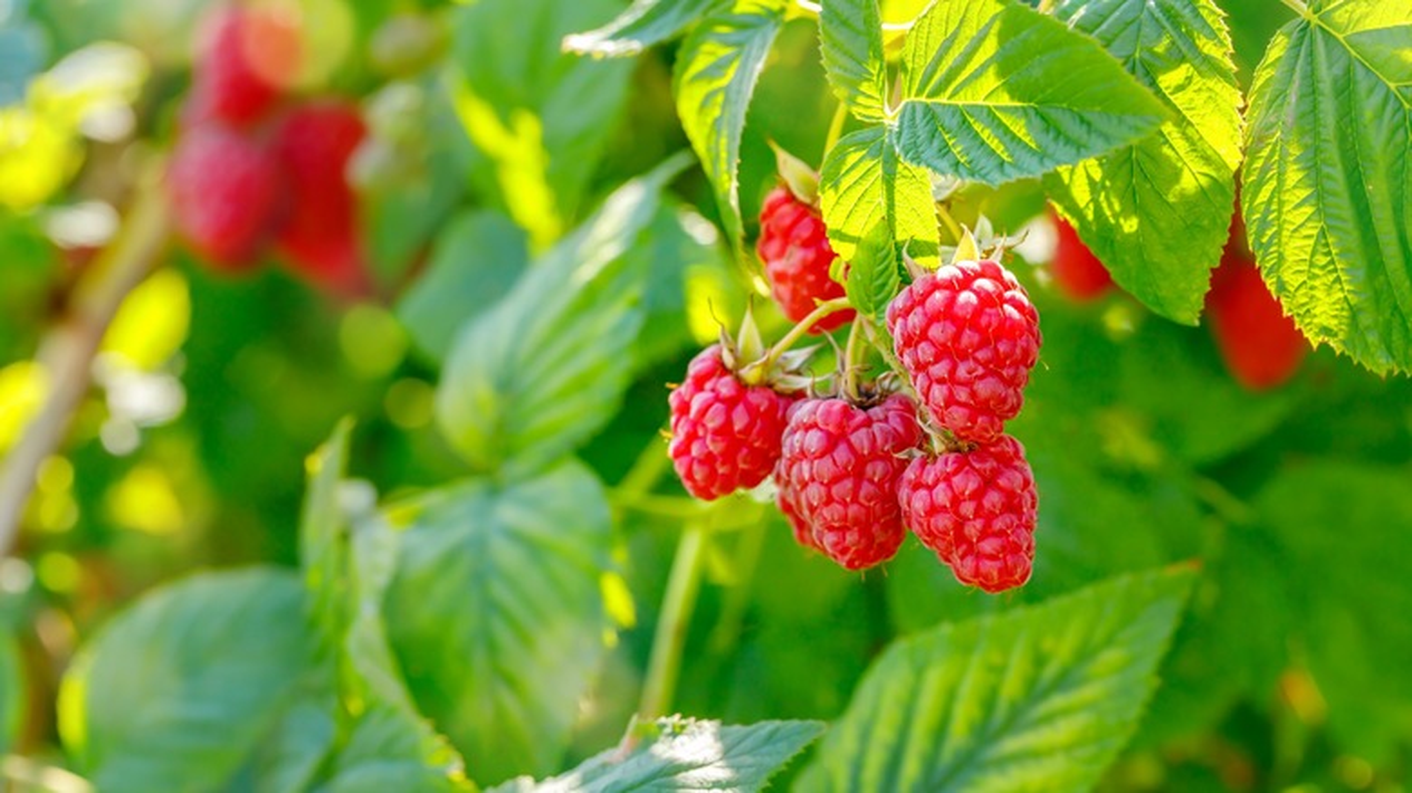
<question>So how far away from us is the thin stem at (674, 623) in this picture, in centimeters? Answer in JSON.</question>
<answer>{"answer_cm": 39.0}</answer>
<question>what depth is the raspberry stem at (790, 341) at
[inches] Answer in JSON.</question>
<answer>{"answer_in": 12.0}</answer>
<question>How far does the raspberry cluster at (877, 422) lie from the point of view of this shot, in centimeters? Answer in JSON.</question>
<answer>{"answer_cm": 29.6}</answer>
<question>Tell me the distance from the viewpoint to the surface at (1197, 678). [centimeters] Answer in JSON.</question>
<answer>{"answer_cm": 40.4}</answer>
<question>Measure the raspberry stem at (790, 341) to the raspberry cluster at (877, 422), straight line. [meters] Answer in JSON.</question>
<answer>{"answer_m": 0.017}</answer>
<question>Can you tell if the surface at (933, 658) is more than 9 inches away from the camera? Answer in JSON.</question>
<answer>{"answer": true}</answer>
